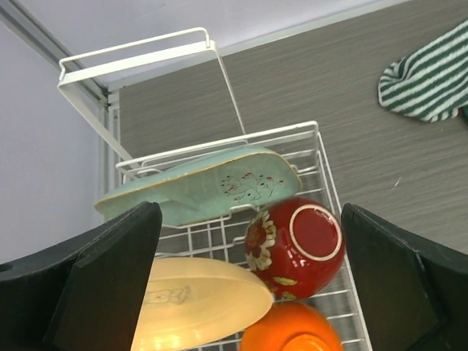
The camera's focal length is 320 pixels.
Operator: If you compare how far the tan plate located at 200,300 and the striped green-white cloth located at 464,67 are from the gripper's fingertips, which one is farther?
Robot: The striped green-white cloth.
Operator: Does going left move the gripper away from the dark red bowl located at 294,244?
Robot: Yes.
